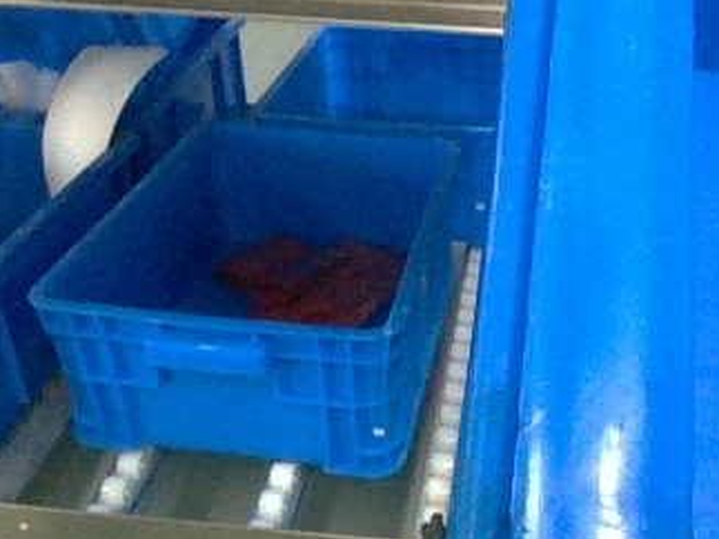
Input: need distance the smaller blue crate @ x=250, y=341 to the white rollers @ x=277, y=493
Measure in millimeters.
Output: 161
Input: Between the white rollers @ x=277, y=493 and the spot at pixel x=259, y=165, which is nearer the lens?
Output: white rollers @ x=277, y=493
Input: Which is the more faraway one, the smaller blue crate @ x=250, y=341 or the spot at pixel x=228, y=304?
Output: spot at pixel x=228, y=304
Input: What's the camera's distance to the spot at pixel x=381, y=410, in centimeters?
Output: 78.0
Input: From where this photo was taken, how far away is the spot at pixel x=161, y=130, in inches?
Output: 45.3
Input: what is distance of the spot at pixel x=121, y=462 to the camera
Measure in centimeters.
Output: 87.2
